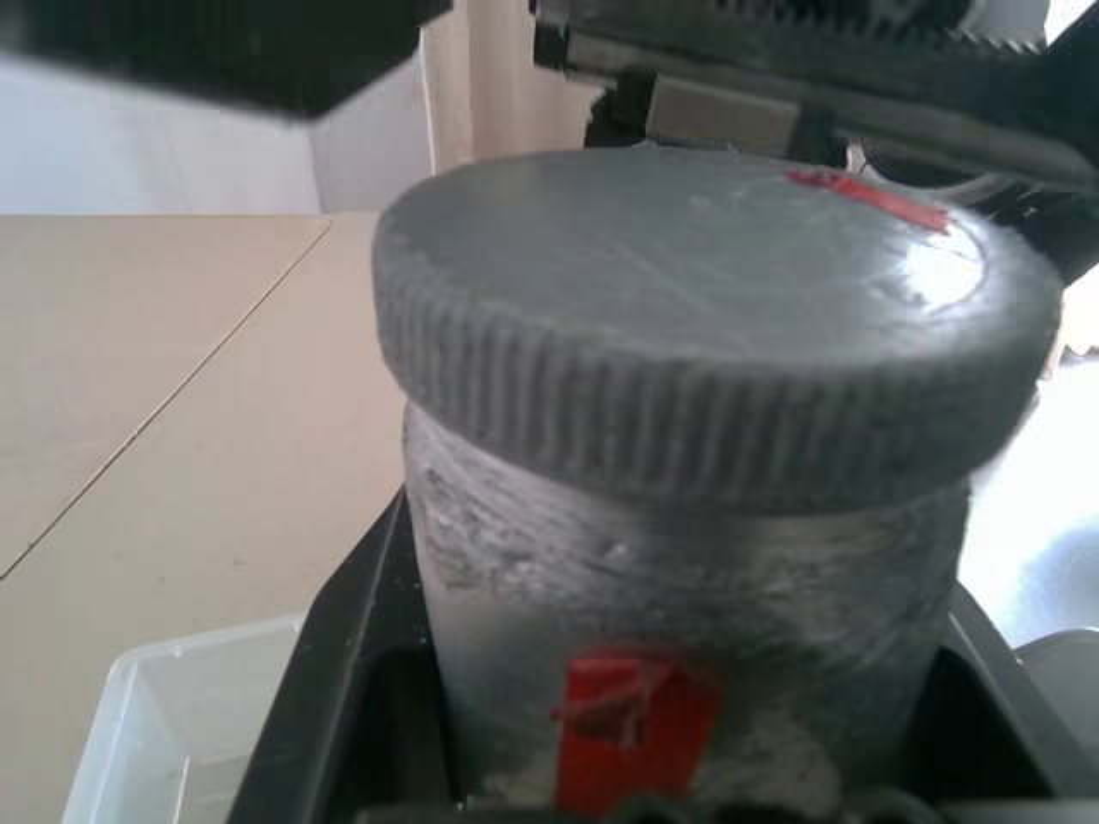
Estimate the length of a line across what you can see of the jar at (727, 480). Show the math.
True size ≈ 5.1 cm
Edge pixels: (407, 473), (968, 487)
Size in pixels = √((968 − 407)² + (487 − 473)²) = 561 px
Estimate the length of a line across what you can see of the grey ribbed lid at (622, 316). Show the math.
True size ≈ 5.5 cm
Edge pixels: (376, 283), (1038, 372)
Size in pixels = √((1038 − 376)² + (372 − 283)²) = 668 px
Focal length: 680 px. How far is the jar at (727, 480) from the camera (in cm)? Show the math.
Depth = focal length × true size ÷ size in pixels = 680 × 5.1 ÷ 561 = 6.2 cm
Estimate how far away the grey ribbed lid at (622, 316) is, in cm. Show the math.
Depth = focal length × true size ÷ size in pixels = 680 × 5.5 ÷ 668 = 5.6 cm
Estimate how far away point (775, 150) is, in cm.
8.1
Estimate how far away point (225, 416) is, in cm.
38.0
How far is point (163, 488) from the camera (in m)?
0.33
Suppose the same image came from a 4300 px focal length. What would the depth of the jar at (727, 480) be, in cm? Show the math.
Depth = focal length × true size ÷ size in pixels = 4300 × 5.1 ÷ 561 = 39.1 cm
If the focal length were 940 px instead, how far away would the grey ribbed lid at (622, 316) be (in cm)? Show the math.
Depth = focal length × true size ÷ size in pixels = 940 × 5.5 ÷ 668 = 7.7 cm
